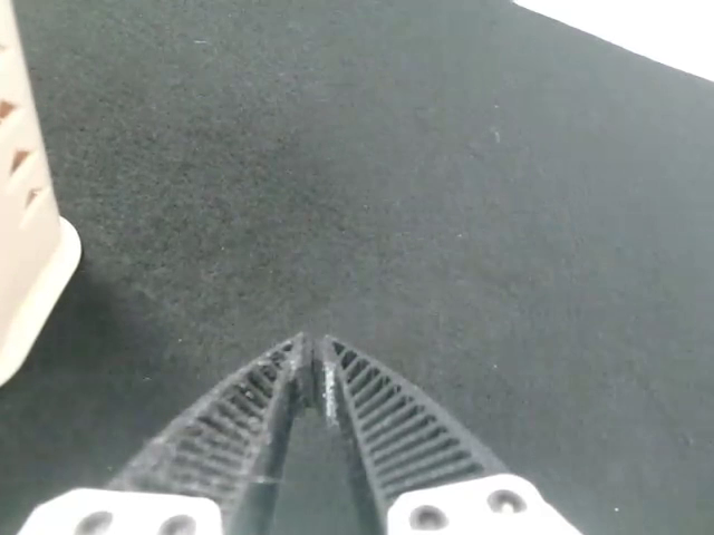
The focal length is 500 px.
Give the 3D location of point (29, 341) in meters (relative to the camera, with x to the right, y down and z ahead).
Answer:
(-0.105, 0.023, 0.156)

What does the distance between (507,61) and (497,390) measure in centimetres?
23.6

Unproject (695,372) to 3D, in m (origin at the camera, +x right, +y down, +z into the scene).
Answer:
(0.177, 0.057, 0.274)

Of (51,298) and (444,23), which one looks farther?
(444,23)

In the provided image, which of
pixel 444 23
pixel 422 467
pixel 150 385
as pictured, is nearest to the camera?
pixel 422 467

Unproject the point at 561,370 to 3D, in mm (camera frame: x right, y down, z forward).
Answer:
(92, 49, 241)

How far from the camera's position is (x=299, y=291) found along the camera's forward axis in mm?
203

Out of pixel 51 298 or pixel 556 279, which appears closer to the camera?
pixel 51 298

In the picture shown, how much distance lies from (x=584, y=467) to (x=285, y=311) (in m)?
0.15

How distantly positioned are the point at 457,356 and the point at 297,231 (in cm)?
8.9

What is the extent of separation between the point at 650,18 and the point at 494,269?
12.70 inches

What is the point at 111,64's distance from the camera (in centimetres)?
22.4

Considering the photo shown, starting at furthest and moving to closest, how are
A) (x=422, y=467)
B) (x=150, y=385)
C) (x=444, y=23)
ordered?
1. (x=444, y=23)
2. (x=150, y=385)
3. (x=422, y=467)

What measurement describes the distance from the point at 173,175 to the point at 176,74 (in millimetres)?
61

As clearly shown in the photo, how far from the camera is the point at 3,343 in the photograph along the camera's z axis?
0.15 meters

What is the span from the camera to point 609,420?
0.24 m

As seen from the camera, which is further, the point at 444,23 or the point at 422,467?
the point at 444,23

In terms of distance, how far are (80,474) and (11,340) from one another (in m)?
0.05

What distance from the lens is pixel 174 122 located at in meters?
0.22

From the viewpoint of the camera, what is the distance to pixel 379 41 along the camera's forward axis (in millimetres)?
308

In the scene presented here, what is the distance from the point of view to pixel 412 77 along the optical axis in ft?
0.99

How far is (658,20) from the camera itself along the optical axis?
426mm

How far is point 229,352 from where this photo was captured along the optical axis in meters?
0.18
